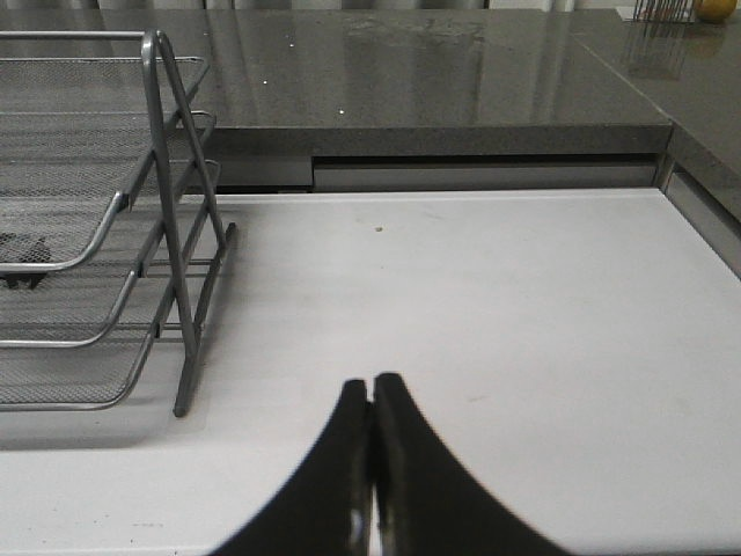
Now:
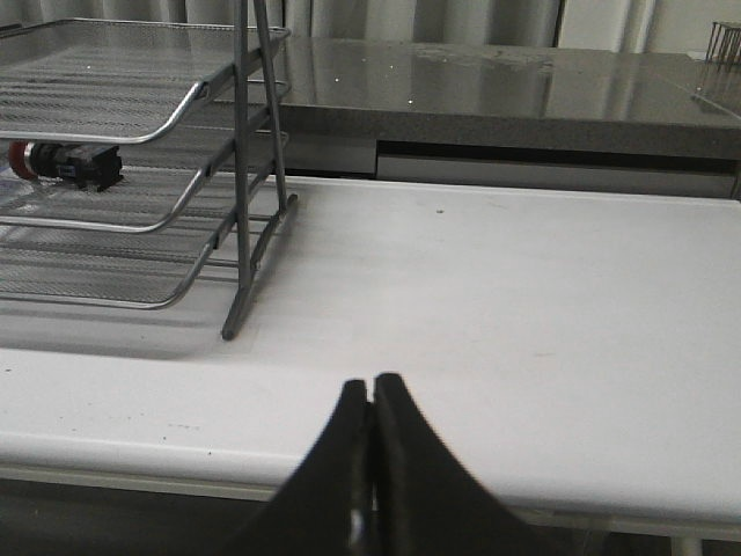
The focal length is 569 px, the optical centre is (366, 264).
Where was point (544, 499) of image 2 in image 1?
out of view
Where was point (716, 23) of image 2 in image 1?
out of view
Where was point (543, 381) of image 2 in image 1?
[478, 430]
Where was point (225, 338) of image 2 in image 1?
[177, 416]
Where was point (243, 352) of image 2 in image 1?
[198, 430]
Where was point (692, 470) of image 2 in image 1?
[606, 514]
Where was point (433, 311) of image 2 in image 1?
[376, 356]
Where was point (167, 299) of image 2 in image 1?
[115, 397]
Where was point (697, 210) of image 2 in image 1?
[621, 203]
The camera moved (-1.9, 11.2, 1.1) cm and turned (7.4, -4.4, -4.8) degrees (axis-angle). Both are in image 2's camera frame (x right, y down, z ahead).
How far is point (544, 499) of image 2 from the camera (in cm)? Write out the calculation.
Match in image 1: out of view, so can't triangulate
Depth by eye ≈ 33.3 cm
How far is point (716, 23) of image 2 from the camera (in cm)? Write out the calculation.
Match in image 1: out of view, so can't triangulate
Depth by eye ≈ 109.9 cm
